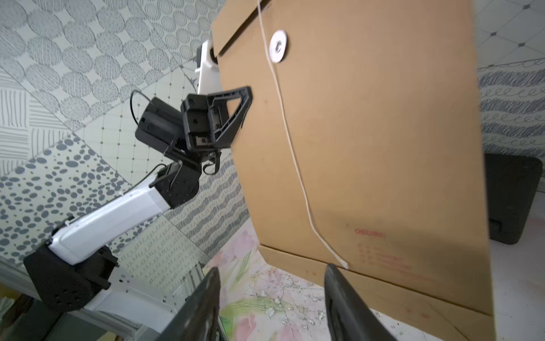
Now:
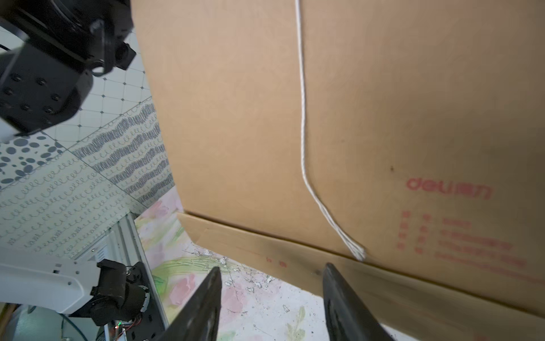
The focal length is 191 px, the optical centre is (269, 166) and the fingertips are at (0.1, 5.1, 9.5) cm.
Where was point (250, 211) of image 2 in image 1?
[292, 243]
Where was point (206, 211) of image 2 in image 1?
[271, 244]
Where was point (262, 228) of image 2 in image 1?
[299, 252]
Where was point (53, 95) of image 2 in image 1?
[189, 186]
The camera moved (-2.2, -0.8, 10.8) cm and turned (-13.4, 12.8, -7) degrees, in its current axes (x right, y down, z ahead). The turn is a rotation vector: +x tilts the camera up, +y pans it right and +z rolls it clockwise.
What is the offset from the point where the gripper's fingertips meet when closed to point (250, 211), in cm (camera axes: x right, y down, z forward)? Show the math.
Same point in image 1: (292, 243)
Lens distortion: small, but non-square pixels can throw off triangulation
Depth by eye ≈ 12.6 cm
Right of the camera ≈ -1.3 cm
Down from the camera ≈ 2.7 cm
From the fingertips = (right, down, depth) − fingertips = (-1.3, 2.7, 12.6) − (0.1, 5.1, 9.5) = (-1.4, -2.4, 3.1) cm
Is that point where the fingertips would close? no
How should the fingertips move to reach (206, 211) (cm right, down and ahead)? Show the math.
Same point in image 1: (271, 244)
Lens distortion: small, but non-square pixels can throw off triangulation
Depth by eye ≈ 14.7 cm
Right of the camera ≈ -4.9 cm
Down from the camera ≈ 3.2 cm
From the fingertips = (right, down, depth) − fingertips = (-4.9, 3.2, 14.7) − (0.1, 5.1, 9.5) = (-5.0, -1.9, 5.2) cm
Is that point where the fingertips would close? no
